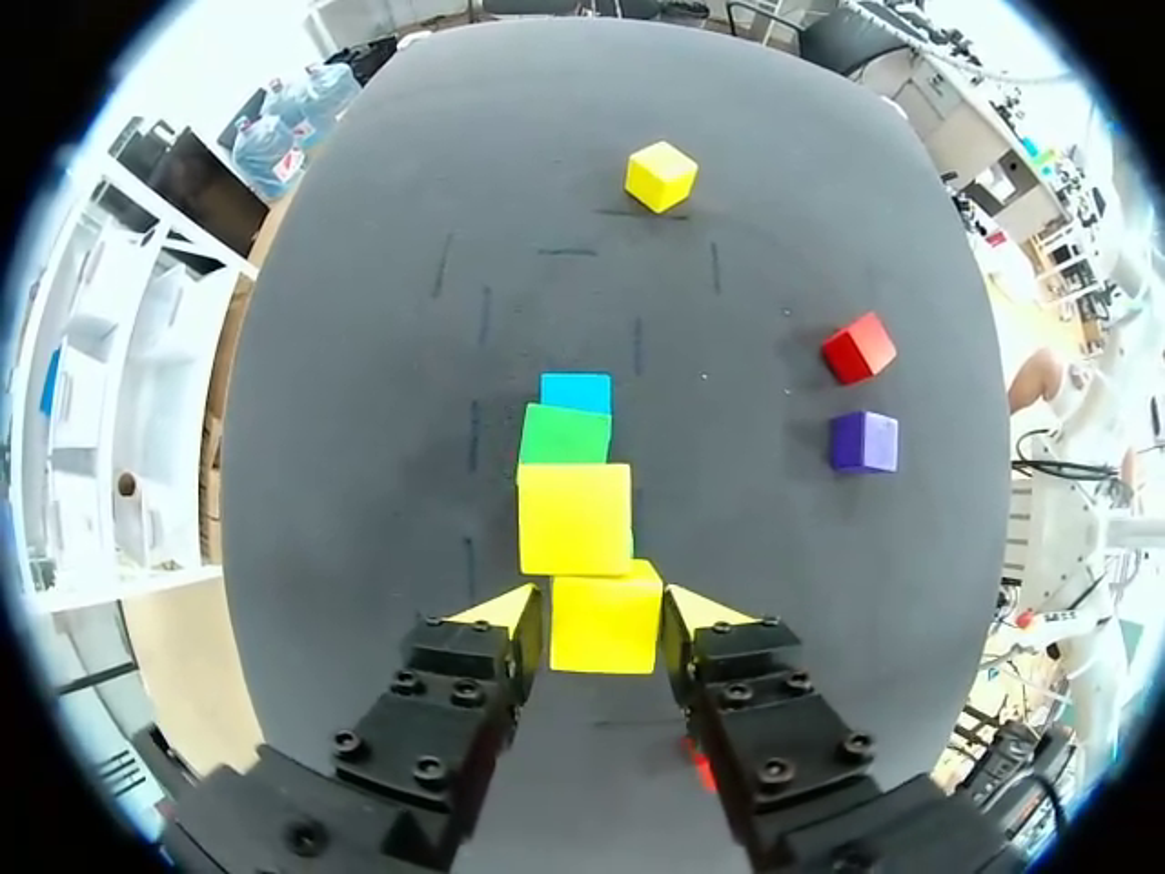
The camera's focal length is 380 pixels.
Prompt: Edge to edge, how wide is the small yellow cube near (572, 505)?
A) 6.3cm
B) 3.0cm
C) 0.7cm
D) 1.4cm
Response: B)

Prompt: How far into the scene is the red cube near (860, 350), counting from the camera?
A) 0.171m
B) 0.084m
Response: A)

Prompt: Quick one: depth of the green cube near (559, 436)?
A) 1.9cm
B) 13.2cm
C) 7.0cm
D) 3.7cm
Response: B)

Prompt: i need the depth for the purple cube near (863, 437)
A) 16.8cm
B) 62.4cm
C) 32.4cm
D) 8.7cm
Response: A)

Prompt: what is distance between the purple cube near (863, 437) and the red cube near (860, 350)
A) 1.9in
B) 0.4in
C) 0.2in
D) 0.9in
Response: A)

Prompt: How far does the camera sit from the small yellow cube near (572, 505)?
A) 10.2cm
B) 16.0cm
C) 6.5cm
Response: A)

